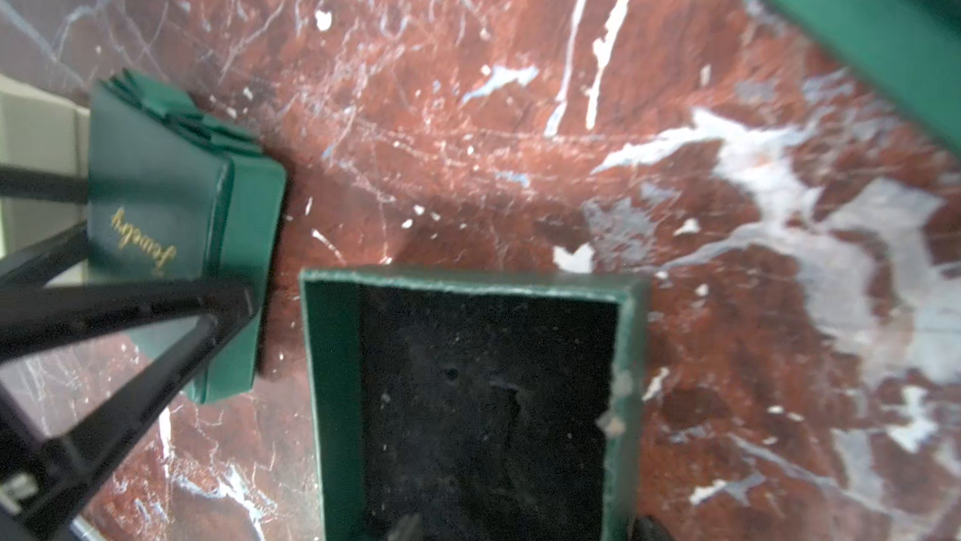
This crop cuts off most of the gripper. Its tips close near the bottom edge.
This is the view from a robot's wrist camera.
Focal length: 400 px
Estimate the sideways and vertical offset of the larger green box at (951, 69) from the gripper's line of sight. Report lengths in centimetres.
right: 5 centimeters / up: 9 centimeters

